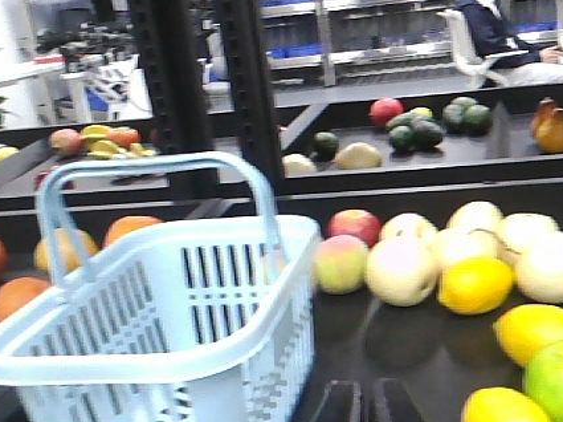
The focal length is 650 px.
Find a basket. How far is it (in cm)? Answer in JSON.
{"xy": [159, 362], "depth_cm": 40.1}
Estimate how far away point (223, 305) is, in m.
0.685
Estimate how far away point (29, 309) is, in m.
0.498
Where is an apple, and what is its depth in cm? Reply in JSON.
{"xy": [342, 254], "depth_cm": 80.7}
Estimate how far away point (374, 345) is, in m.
0.697
